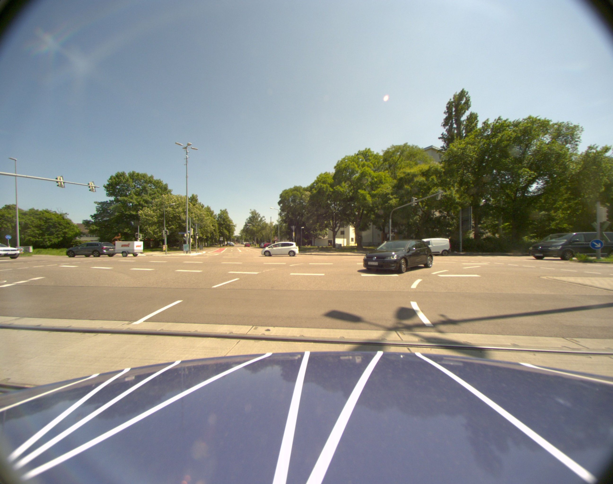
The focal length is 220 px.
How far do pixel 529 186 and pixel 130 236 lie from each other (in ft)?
251

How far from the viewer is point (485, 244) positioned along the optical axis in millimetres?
27279

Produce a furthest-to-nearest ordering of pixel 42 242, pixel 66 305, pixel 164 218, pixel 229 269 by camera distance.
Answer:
pixel 42 242 → pixel 164 218 → pixel 229 269 → pixel 66 305

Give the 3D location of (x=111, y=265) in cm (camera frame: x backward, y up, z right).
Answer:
(-1399, -141, -1274)

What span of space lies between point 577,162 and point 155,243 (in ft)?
283

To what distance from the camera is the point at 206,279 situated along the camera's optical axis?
356 inches

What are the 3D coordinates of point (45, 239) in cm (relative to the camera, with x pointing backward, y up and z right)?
(-5149, 122, -6271)

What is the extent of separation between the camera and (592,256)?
14115mm

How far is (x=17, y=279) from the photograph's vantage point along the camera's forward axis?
9436 mm

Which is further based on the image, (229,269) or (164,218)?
(164,218)

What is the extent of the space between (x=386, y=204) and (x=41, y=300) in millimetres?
28554

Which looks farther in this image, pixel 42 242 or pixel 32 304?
pixel 42 242

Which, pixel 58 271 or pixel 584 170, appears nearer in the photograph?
pixel 58 271

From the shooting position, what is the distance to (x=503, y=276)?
8928 millimetres

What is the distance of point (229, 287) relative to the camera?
7.50 m

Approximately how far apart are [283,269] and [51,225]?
73.0 metres

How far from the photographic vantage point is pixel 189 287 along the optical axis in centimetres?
767

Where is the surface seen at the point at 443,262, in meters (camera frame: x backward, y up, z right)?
(-15.20, -1.25, 9.61)

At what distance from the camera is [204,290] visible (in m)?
7.23

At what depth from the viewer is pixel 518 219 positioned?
27628 mm

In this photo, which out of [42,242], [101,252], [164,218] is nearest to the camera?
[101,252]

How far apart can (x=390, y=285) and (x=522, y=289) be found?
398 cm

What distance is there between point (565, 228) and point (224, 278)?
2071 inches
